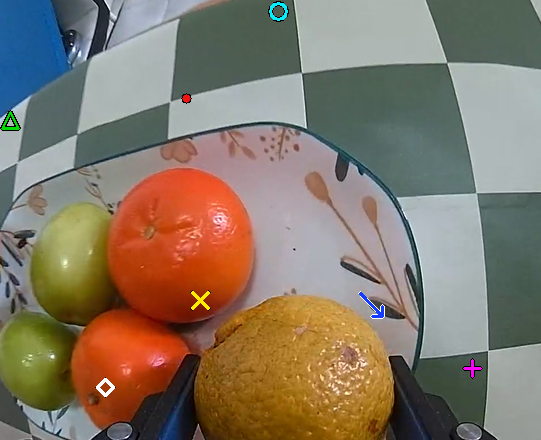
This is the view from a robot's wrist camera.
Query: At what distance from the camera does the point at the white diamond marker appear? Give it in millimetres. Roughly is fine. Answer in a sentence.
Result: Relative to the camera, the point at the white diamond marker sits at a depth of 118 millimetres.
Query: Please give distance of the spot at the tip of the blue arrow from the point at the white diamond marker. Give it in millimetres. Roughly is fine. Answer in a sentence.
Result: The 3D distance between the spot at the tip of the blue arrow and the point at the white diamond marker comes to 117 millimetres.
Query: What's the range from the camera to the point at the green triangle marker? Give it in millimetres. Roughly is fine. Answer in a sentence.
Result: Relative to the camera, the point at the green triangle marker sits at a depth of 260 millimetres.
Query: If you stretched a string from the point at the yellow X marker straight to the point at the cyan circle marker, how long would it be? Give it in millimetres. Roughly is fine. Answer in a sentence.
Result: The vector from the point at the yellow X marker to the point at the cyan circle marker has a length of 179 millimetres.
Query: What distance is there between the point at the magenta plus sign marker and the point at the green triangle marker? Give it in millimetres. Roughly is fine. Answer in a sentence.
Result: The point at the magenta plus sign marker and the point at the green triangle marker are 403 millimetres apart.
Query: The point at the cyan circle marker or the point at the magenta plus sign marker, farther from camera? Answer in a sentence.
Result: Of the point at the cyan circle marker and the point at the magenta plus sign marker, the one with the larger depth is the point at the cyan circle marker.
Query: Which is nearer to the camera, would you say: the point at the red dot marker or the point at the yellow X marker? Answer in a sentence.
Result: In this photo, of the point at the red dot marker and the point at the yellow X marker, the one closer to the camera is the point at the yellow X marker.
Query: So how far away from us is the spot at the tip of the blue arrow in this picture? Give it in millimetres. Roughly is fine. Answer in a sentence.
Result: In this image, the depth of the spot at the tip of the blue arrow is roughly 134 millimetres.
